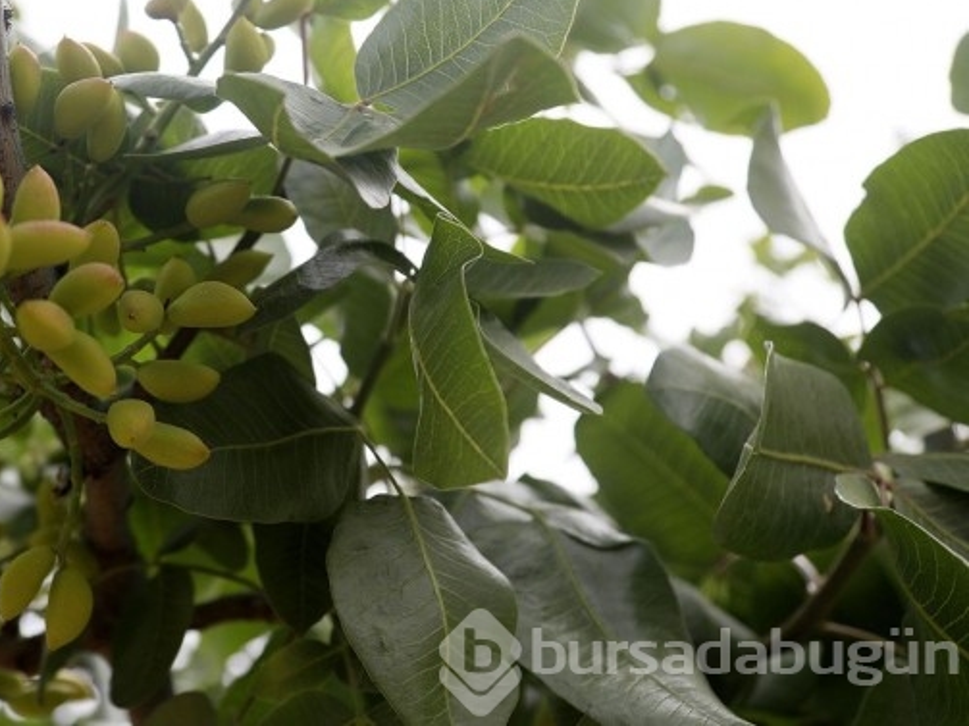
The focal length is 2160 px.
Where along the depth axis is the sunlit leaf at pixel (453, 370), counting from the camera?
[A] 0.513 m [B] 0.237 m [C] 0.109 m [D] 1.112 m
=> [A] 0.513 m
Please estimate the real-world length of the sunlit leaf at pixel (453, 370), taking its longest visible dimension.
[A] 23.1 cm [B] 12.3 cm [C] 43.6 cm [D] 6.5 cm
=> [D] 6.5 cm
